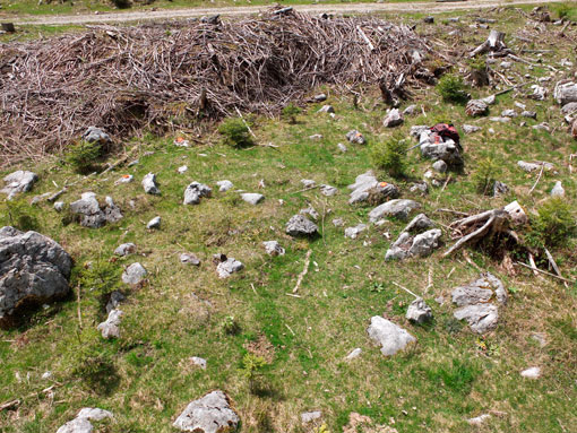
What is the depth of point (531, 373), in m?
7.082
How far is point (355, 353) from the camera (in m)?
7.637
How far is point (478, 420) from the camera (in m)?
6.391
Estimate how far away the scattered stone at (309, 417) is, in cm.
652.5
